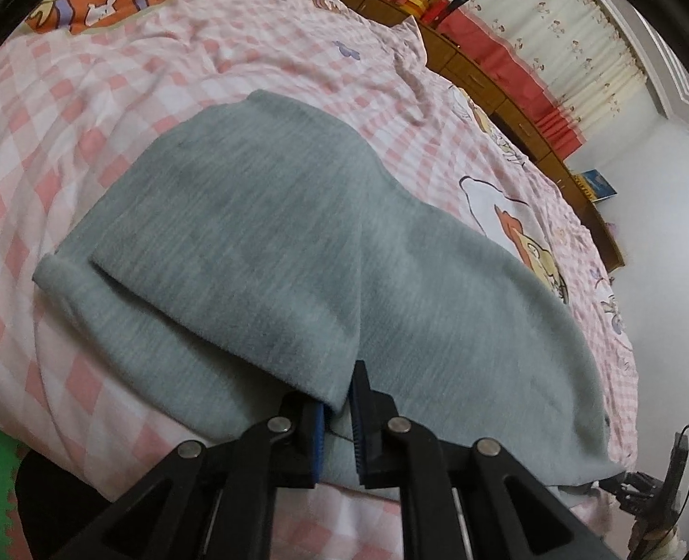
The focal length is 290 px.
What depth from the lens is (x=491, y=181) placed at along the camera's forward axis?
1.376 feet

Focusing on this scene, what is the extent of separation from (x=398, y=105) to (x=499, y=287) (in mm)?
305

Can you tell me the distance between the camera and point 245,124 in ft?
0.393

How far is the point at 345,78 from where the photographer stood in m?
0.302

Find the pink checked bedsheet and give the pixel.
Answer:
(110, 89)

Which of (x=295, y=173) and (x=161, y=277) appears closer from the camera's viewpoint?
(x=161, y=277)

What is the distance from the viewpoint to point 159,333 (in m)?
0.085

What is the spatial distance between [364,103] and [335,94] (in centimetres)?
4.5

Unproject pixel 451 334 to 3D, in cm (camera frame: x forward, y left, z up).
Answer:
(14.8, -5.8, -2.9)

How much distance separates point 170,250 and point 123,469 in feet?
0.287

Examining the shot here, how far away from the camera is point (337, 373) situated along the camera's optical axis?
0.097m

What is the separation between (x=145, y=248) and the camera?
0.083 meters

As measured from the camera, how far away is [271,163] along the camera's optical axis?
11.2 centimetres

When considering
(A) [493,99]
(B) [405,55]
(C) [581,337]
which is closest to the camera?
(C) [581,337]

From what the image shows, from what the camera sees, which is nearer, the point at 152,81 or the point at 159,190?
the point at 159,190

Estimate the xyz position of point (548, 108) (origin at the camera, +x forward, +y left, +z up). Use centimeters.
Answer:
(181.7, -188.8, 159.9)

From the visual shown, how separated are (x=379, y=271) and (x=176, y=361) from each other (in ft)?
0.326

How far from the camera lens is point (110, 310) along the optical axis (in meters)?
0.074
